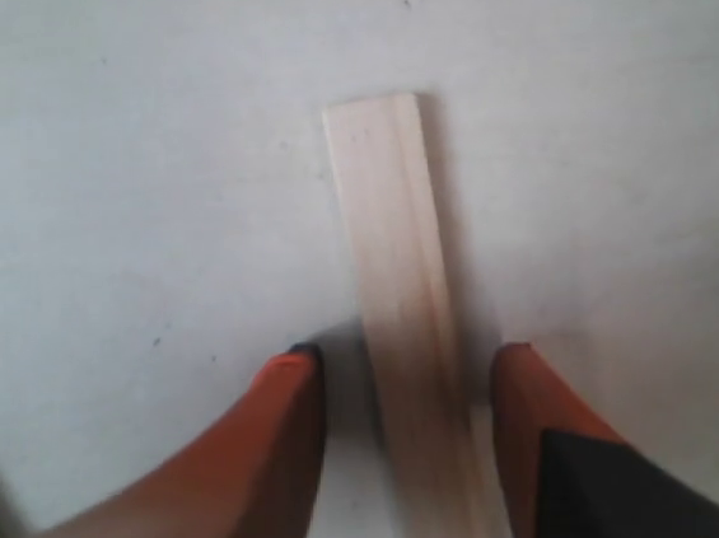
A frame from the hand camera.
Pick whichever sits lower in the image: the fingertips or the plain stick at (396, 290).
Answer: The fingertips.
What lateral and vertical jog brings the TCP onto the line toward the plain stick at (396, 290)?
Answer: Left: 0.3 cm / up: 1.9 cm.
